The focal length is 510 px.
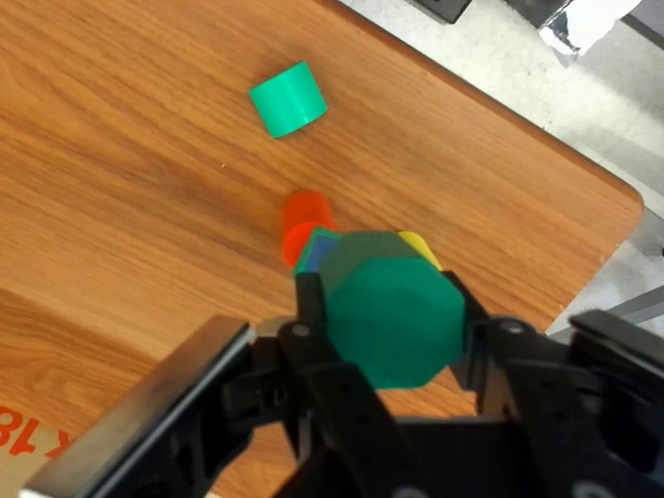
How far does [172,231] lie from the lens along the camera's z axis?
12.84 inches

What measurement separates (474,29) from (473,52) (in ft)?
0.145

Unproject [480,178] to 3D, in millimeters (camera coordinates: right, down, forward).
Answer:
(94, -45, 329)

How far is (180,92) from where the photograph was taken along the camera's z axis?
0.294 m

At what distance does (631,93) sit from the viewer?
1.120 meters

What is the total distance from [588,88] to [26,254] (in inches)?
44.57

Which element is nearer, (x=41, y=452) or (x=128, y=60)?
(x=128, y=60)

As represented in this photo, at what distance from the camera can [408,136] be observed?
0.315m

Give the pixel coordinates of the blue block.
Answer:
(322,250)

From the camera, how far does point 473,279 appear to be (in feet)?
1.178

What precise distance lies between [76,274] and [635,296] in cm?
136.7

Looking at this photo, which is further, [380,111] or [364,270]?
[380,111]

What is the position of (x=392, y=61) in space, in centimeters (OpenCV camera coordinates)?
(3.5, -10.8, 29.6)

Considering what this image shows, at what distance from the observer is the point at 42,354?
35.3 centimetres

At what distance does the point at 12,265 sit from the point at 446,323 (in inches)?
11.98

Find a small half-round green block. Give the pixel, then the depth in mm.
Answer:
(289, 100), 279 mm

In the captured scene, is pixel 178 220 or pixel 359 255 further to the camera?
pixel 178 220

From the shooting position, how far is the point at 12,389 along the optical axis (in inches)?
14.26

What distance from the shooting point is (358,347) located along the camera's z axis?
0.498 feet
